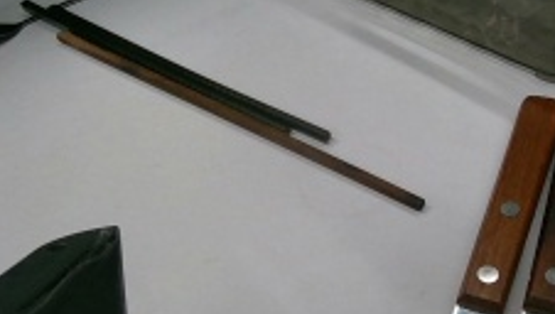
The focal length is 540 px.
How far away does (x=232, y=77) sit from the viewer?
26.8 cm

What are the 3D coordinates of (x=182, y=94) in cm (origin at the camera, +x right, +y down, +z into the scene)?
(-4.4, -2.9, 25.9)

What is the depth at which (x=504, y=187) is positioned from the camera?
0.554ft

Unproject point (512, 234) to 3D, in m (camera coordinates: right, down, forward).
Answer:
(0.071, 0.023, 0.155)

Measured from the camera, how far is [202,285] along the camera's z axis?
17.7cm

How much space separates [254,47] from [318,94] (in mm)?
59

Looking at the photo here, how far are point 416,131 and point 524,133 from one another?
42mm

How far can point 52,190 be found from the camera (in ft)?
0.758

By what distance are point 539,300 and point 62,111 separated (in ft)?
0.763

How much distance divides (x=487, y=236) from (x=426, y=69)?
4.11 inches

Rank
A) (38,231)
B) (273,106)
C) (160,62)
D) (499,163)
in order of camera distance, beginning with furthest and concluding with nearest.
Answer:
(160,62), (273,106), (38,231), (499,163)

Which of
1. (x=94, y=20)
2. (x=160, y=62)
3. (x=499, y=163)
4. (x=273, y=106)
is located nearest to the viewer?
(x=499, y=163)

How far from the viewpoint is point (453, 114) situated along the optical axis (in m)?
0.215

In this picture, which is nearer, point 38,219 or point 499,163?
point 499,163

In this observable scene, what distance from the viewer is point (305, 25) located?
291 millimetres

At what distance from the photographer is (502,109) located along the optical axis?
0.690 ft

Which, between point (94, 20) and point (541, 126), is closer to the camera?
point (541, 126)

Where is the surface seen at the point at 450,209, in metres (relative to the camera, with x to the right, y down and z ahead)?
(0.059, 0.018, 0.178)

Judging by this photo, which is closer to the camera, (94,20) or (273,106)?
(273,106)

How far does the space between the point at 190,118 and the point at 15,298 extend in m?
0.186

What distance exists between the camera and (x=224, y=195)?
0.207 m

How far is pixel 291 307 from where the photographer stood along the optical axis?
0.535ft

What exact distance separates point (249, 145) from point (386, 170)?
0.198 feet
